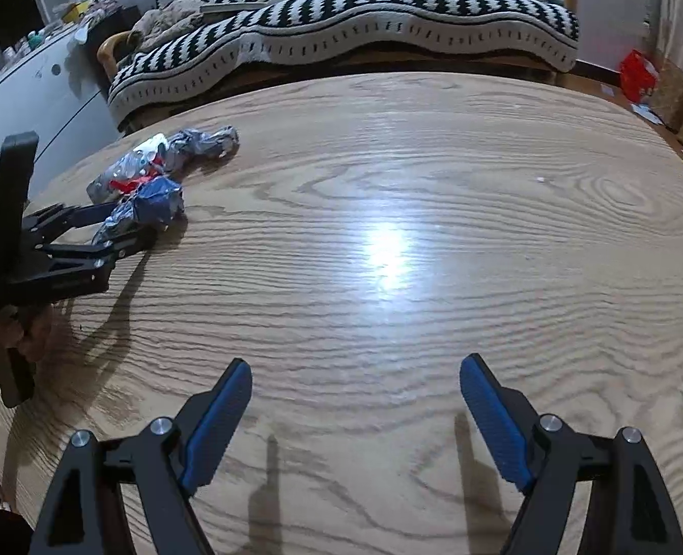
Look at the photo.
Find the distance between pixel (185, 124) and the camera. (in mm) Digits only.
333
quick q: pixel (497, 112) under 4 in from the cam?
no
